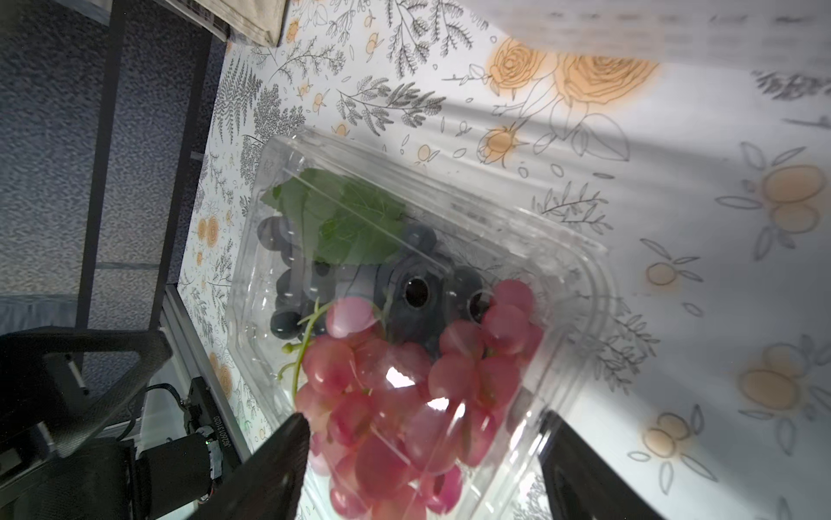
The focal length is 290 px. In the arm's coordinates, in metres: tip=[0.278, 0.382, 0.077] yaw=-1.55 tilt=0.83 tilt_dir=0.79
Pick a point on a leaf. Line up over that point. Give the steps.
Leaf: at (754, 157)
Going straight down, the gripper lands at: (498, 381)
Gap right in the image ≈ 0.092 m
Gap up in the image ≈ 0.084 m
Image right, in the arm's axes = (cos(yaw), sin(yaw)) = (cos(-1.55), sin(-1.55)) = (0.021, -1.000)
Image up, in the arm's axes = (-sin(yaw), cos(yaw)) = (1.000, 0.021)
Move = gap right × image right + gap up × image up = 0.092 × (0.021, -1.000) + 0.084 × (1.000, 0.021) = (0.086, -0.090) m
Goal = tip + move = (0.278, 0.382) + (0.086, -0.090) = (0.364, 0.292) m
Length of the move = √(0.086² + (-0.090)²) = 0.124 m
Lined up before moving (within 0.02 m)? 0.124 ≥ 0.02, so no
